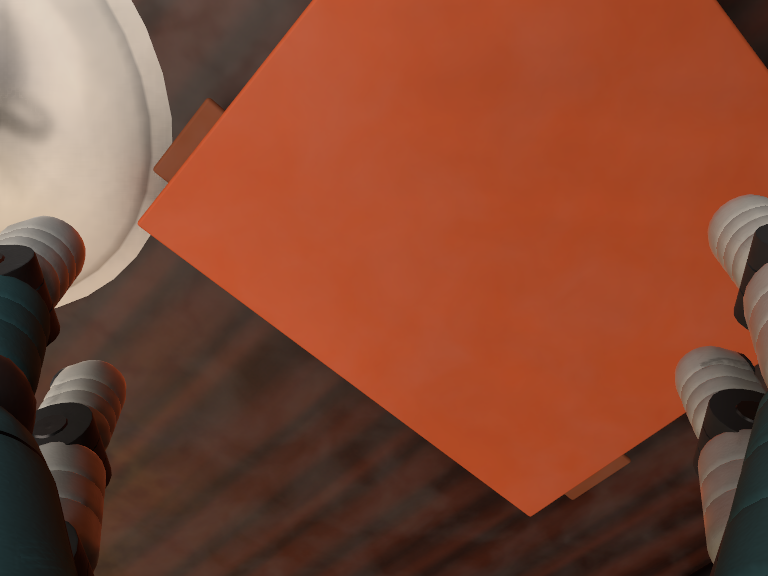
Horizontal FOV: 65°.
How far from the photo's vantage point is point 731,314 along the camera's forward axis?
1.116ft

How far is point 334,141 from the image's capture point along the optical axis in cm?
29.6

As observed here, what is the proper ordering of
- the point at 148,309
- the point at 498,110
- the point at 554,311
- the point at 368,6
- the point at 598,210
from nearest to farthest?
1. the point at 368,6
2. the point at 498,110
3. the point at 598,210
4. the point at 554,311
5. the point at 148,309

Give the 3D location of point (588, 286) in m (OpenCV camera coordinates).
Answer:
(0.114, -0.001, 0.333)

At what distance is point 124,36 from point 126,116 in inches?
1.52

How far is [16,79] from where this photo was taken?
0.971 ft

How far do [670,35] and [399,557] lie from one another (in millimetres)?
408

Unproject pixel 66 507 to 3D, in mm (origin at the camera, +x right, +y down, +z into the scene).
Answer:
(-55, 38, 103)

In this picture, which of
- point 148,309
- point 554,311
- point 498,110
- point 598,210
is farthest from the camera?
point 148,309

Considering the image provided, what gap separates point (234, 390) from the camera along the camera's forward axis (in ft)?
1.330

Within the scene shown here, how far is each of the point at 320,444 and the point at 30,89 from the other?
279mm

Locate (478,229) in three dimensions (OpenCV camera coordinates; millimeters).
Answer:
(50, -31, 317)

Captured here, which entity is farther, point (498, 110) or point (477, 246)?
point (477, 246)

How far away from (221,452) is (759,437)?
1.350ft

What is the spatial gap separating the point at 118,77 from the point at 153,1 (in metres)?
0.041

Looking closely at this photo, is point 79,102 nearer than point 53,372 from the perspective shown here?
Yes

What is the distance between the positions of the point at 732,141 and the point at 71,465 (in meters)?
0.312

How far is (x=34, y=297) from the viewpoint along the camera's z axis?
10.1 centimetres

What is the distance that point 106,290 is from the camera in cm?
37.1

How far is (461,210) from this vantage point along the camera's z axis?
12.31 inches

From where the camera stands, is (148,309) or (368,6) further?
(148,309)

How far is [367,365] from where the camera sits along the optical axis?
0.358m

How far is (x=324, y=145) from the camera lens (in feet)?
0.976
